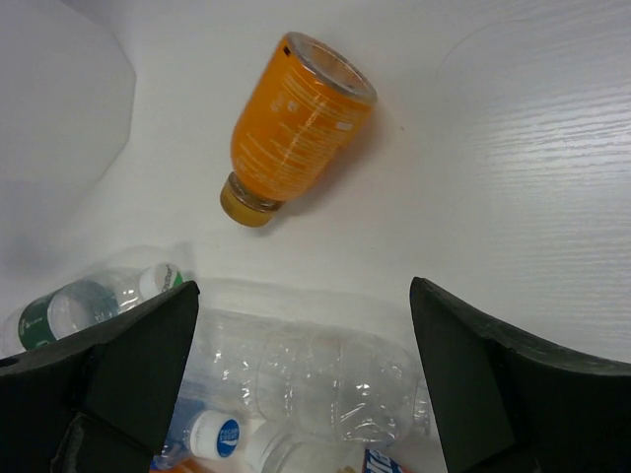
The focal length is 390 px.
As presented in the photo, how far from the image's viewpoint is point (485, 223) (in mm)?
219

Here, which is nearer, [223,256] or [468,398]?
[468,398]

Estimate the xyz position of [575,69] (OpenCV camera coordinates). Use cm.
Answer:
(13.4, -8.8, 20.0)

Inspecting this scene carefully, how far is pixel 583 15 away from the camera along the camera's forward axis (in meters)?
0.20

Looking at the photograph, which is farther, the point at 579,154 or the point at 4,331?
the point at 4,331

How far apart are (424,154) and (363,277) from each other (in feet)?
0.28

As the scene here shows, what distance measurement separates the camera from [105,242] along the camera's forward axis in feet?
1.27

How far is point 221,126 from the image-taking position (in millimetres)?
316

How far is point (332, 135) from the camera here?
0.696ft

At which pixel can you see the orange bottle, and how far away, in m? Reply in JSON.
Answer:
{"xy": [296, 108], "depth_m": 0.202}

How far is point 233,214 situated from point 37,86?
0.19 metres

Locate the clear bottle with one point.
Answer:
(315, 379)

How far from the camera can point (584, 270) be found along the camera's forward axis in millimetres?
196

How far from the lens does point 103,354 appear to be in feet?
0.28

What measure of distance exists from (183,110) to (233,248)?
133 millimetres

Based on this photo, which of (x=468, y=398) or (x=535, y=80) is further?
(x=535, y=80)

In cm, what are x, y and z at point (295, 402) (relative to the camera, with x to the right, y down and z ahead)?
(-1.5, 11.2, 26.7)

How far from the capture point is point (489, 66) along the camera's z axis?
0.720ft

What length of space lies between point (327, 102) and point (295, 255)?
4.61 inches
